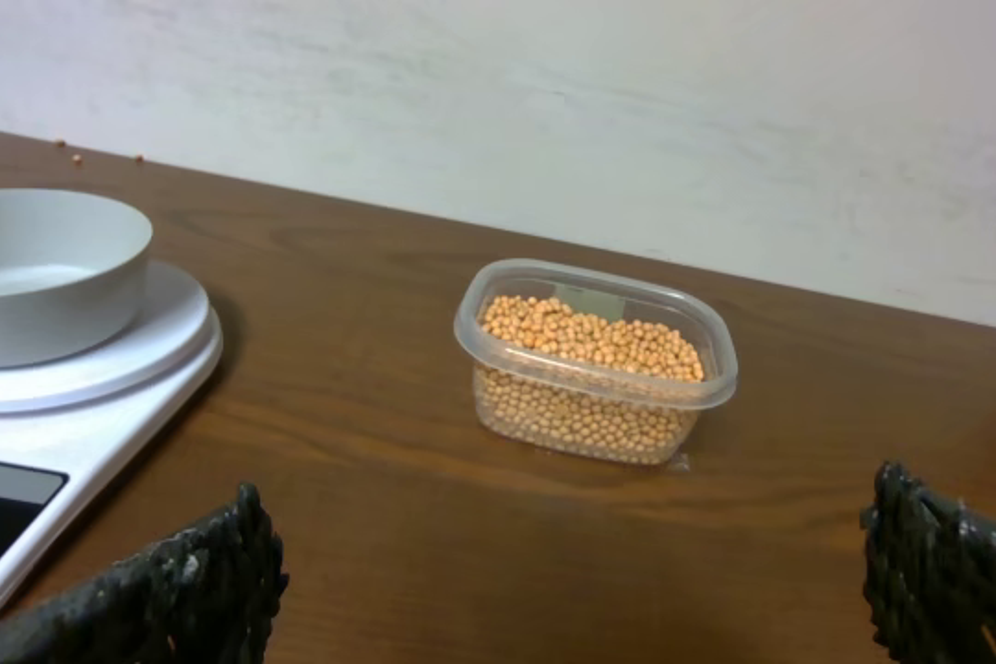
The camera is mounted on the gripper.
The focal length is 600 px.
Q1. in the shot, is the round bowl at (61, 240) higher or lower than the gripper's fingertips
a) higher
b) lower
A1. a) higher

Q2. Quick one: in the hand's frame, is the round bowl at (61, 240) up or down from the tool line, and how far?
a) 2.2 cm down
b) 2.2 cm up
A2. a) 2.2 cm down

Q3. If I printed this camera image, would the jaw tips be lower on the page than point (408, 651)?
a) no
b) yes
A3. a) no

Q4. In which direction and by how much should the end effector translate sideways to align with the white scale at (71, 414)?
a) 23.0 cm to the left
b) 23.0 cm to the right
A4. a) 23.0 cm to the left

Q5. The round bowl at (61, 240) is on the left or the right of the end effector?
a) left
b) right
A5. a) left

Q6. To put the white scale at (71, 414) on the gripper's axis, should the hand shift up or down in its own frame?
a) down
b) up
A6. a) down

